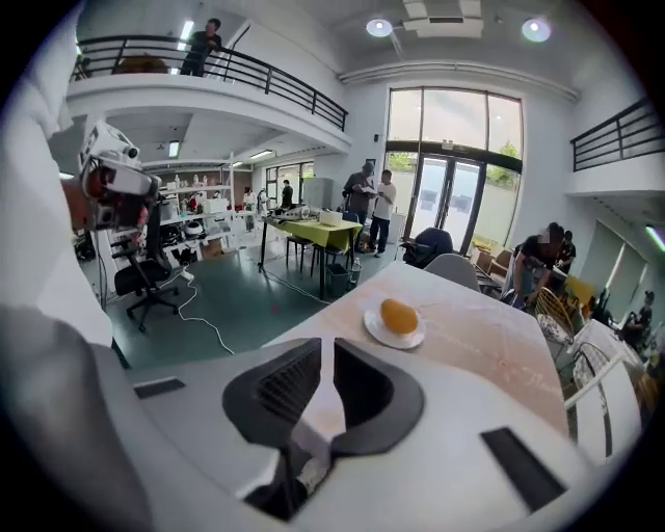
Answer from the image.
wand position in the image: can't see any wand
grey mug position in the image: not in the image
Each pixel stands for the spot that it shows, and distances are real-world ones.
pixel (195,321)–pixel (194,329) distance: 0.11 m
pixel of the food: (397,315)
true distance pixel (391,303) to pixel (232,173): 2.92 m
